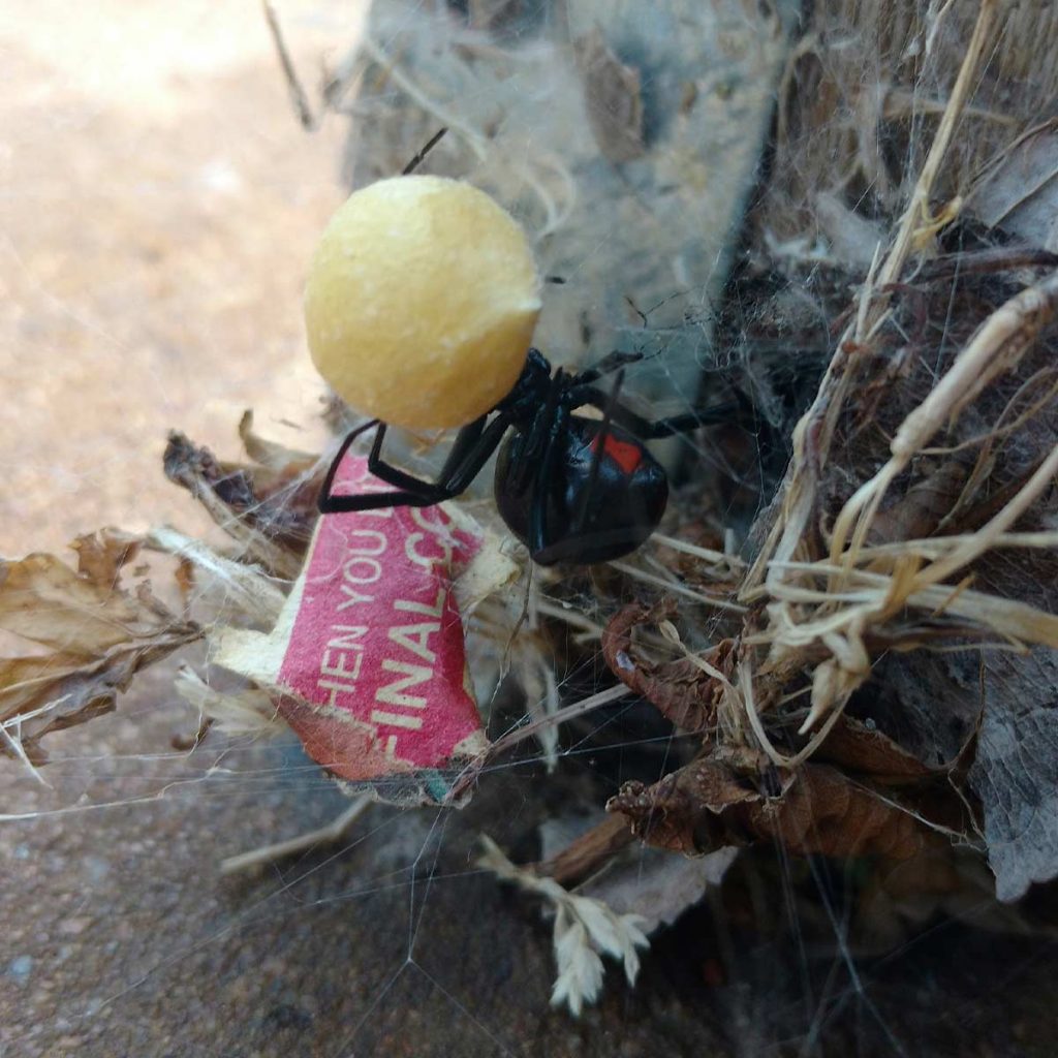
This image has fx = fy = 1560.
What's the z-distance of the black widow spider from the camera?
Around 9.5 centimeters.
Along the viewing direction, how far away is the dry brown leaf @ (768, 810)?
Around 7.9 centimeters.
